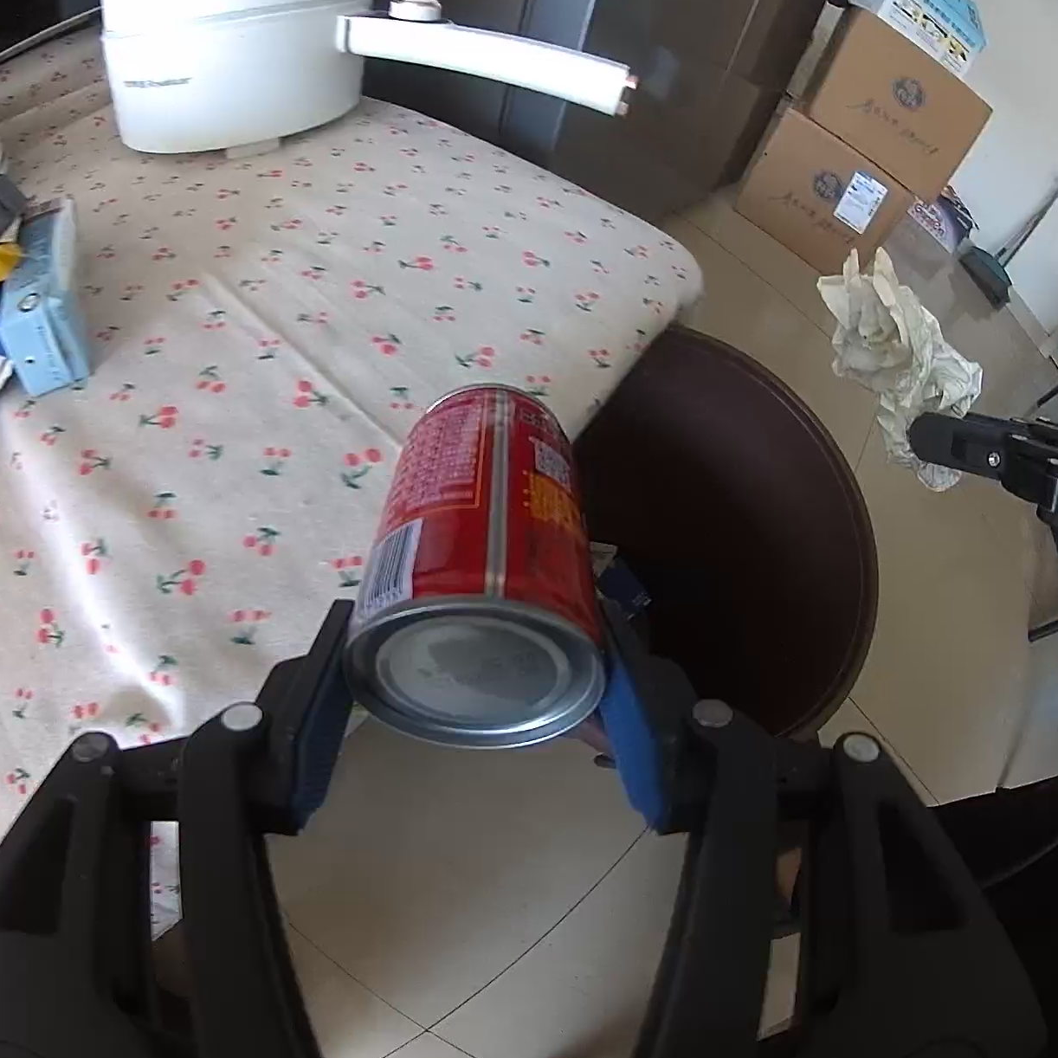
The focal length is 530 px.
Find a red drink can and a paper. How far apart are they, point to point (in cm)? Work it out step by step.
Red drink can: pixel (475, 640), depth ~ 9.1 cm
Paper: pixel (865, 195), depth ~ 75.0 cm
Offset across the image ~ 100.6 cm
Depth offset = 75.0 - 9.1 = 65.9 cm
Straight-line distance = sqrt(offset across the image**2 + depth offset**2) = sqrt(100.6**2 + 65.9**2) = 120.3 cm
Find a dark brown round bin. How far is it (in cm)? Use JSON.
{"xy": [711, 476], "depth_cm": 38.4}
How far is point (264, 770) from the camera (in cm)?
6.8
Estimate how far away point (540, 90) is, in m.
0.286
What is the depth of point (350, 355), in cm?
22.6
